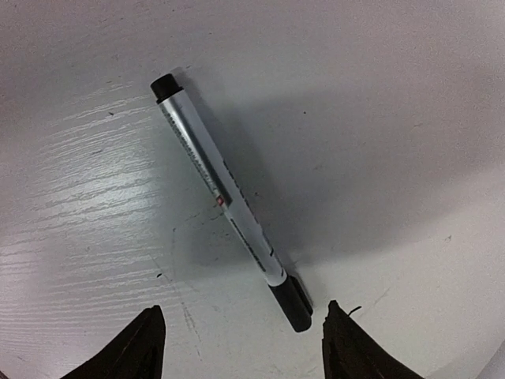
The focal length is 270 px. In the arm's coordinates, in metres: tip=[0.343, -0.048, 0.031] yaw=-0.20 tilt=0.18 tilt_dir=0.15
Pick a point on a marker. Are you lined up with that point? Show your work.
Marker: at (176, 106)
Going straight down, the gripper lands at: (234, 266)
Gap right in the image ≈ -0.019 m
Gap up in the image ≈ 0.076 m
Image right, in the arm's axes = (cos(yaw), sin(yaw)) = (cos(-0.20), sin(-0.20)) = (0.980, -0.199)
Image up, in the arm's axes = (-sin(yaw), cos(yaw)) = (0.199, 0.980)
Move = gap right × image right + gap up × image up = -0.019 × (0.980, -0.199) + 0.076 × (0.199, 0.980) = (-0.003, 0.078) m
Goal = tip + move = (0.343, -0.048) + (-0.003, 0.078) = (0.340, 0.030) m
Length of the move = √((-0.003)² + 0.078²) = 0.078 m
Lined up (within 0.02 m)? 0.078 ≥ 0.02, so no
